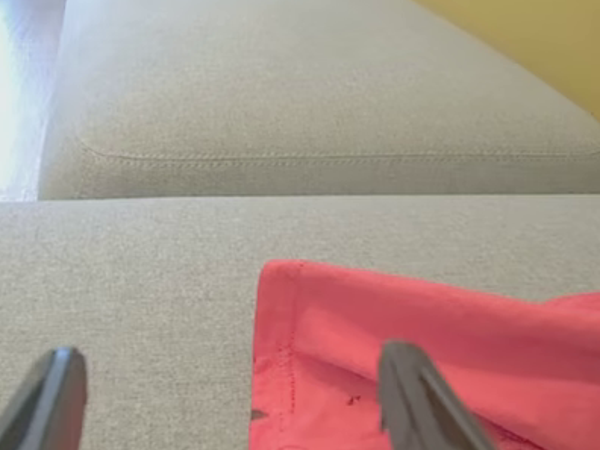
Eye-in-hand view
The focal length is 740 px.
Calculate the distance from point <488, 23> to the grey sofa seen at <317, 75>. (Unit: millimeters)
It's about 441 mm.
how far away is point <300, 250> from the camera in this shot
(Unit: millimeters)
It's roughly 406 mm from the lens.
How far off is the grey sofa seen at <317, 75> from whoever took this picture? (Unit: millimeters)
About 758 mm.
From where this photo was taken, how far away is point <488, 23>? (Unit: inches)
Approximately 43.3 in.
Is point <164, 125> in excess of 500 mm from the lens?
yes
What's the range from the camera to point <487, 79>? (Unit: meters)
Approximately 0.823 m.
